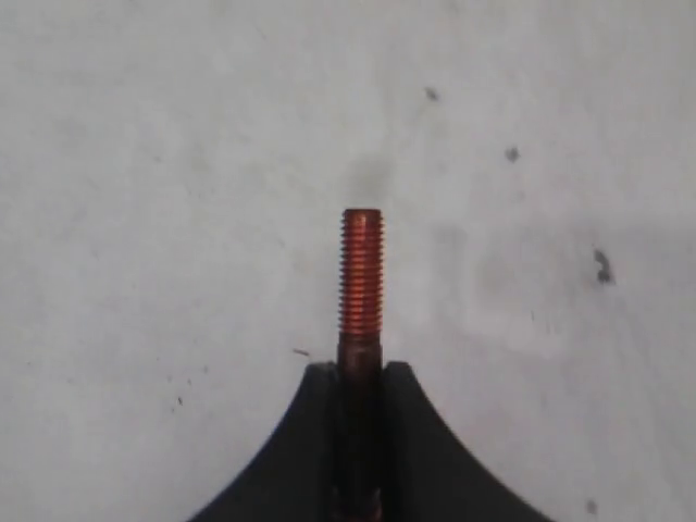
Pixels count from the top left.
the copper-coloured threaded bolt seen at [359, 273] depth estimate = 10.3 cm.
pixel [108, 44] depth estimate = 16.3 cm.
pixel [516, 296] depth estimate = 17.0 cm.
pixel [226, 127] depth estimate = 16.5 cm.
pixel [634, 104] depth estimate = 16.8 cm.
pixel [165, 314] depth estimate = 16.7 cm.
